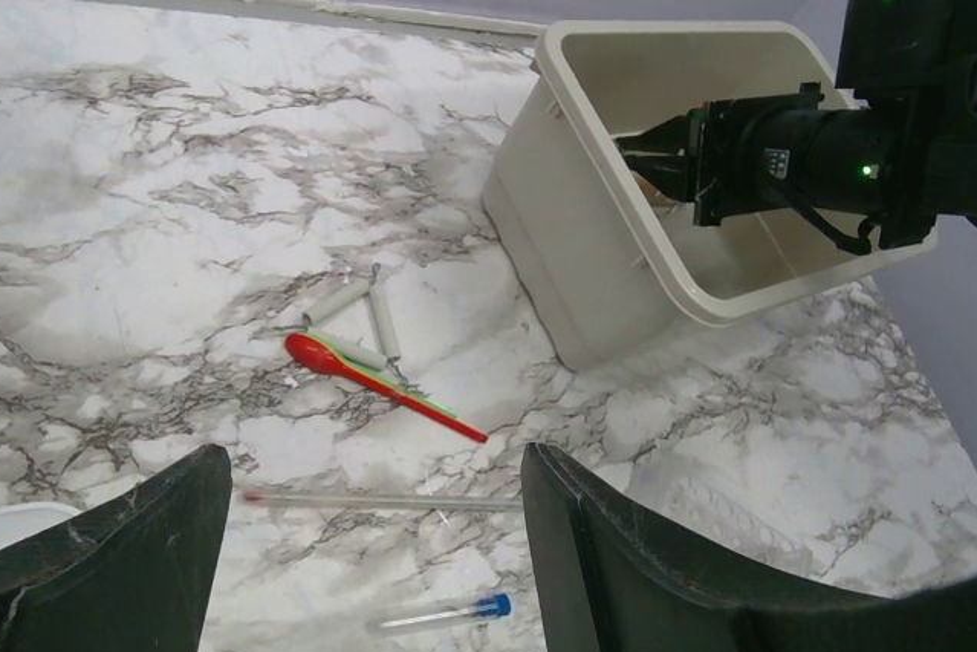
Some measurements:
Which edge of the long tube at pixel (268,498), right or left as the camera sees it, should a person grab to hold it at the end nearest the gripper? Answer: Right.
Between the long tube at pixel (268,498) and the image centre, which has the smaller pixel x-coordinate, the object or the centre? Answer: The object.
